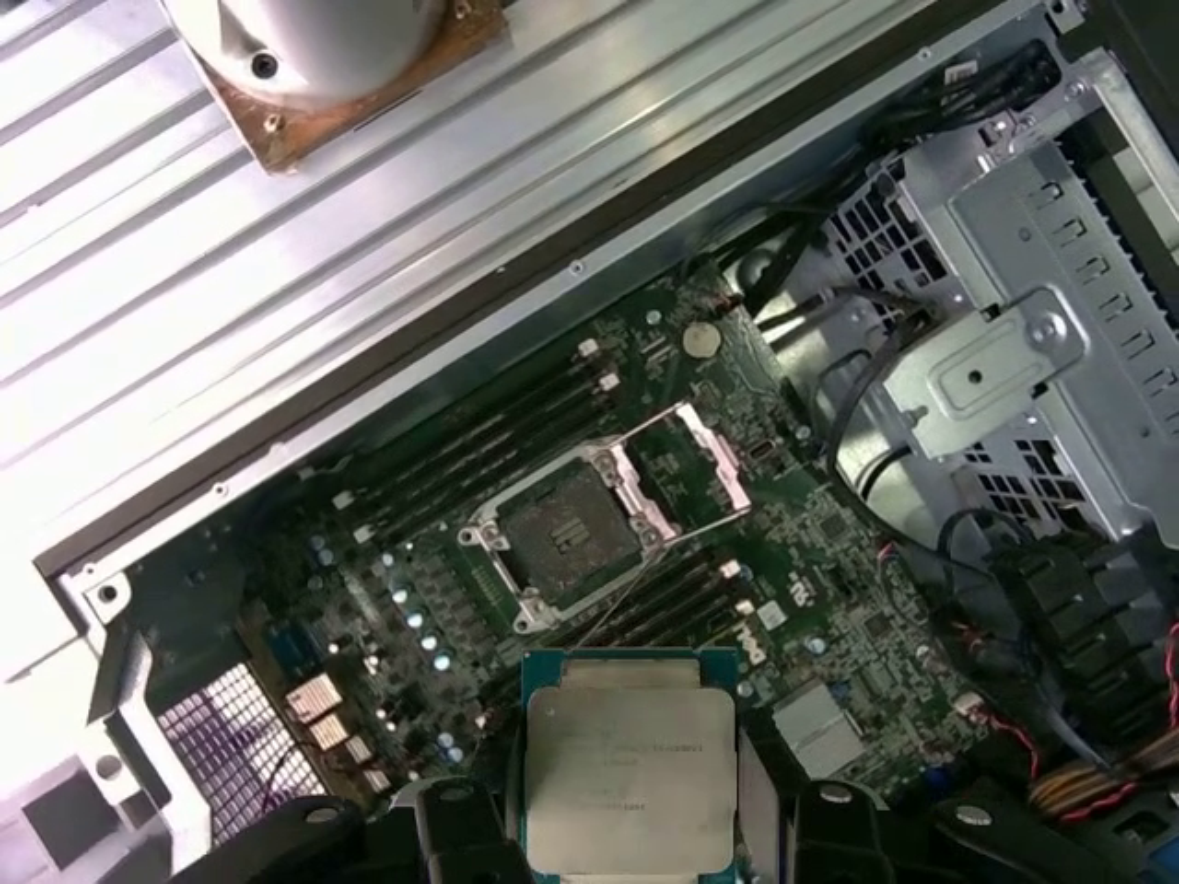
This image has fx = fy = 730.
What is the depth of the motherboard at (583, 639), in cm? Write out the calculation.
Physical size ~ 29.8 cm
Opposite edges: (335, 775), (838, 501)
Size in pixels = sqrt((838 - 335)**2 + (775 - 501)**2) = 573 px
Depth = focal length * physical size / size in pixels = 730 * 29.8 / 573 = 38.0 cm
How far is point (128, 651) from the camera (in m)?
0.252
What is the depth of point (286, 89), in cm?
38.0
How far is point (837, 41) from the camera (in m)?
0.415
